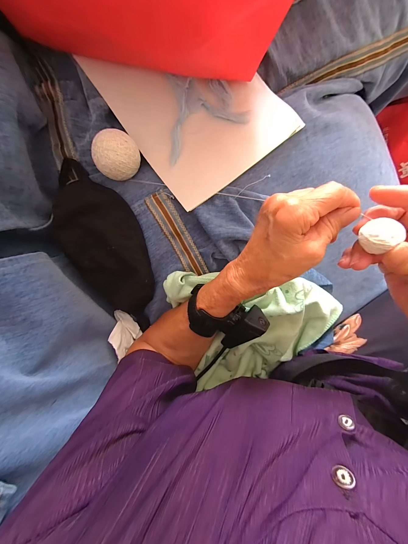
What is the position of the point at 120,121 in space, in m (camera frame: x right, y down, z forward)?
(-0.107, -0.192, 0.269)

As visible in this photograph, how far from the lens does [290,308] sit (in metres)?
0.264

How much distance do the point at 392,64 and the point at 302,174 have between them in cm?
25.3

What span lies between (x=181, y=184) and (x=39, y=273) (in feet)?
0.647

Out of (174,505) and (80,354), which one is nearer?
(174,505)

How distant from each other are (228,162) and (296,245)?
0.167 m

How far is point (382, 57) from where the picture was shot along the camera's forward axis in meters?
0.313

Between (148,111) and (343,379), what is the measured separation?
17.30 inches

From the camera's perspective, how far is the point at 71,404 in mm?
259

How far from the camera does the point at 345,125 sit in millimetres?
298

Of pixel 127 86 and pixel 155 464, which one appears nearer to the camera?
pixel 155 464

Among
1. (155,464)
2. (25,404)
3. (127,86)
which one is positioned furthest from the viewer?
(127,86)

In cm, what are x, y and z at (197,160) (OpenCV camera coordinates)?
(-0.8, -14.6, 27.7)

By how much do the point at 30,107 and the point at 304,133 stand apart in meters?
0.341

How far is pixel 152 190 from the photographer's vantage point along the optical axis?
0.282 m

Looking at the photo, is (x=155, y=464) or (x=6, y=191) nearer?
(x=155, y=464)

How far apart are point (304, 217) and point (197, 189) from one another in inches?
6.07

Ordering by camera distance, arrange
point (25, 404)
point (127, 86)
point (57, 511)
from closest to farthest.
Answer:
point (57, 511)
point (25, 404)
point (127, 86)

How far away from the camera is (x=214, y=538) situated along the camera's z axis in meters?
0.121

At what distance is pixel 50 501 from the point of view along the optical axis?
123 millimetres

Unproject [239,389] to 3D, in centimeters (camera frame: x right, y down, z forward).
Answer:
(3.9, 13.0, 23.4)

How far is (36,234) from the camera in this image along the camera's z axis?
0.283 m

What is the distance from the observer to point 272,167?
284 mm
